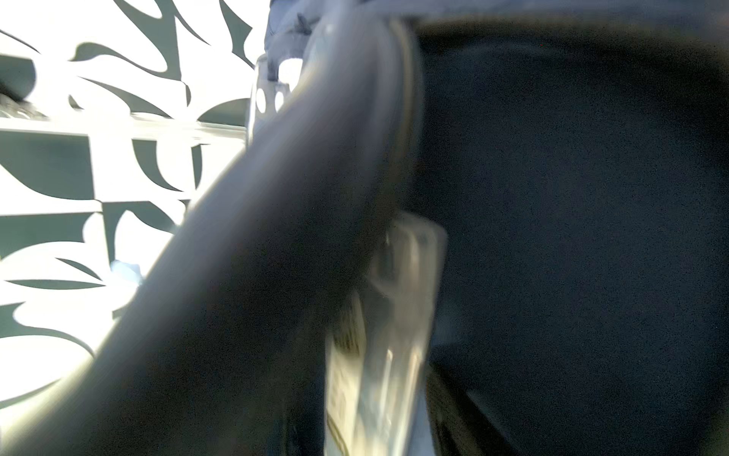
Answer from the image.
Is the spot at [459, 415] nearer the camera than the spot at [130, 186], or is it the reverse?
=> The spot at [459, 415].
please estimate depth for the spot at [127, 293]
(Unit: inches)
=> 20.9 inches.
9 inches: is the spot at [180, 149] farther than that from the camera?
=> Yes.
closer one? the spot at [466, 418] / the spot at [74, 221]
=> The spot at [466, 418].
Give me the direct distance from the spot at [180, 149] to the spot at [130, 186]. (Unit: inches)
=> 4.7 inches.
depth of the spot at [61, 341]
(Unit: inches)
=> 19.0 inches.
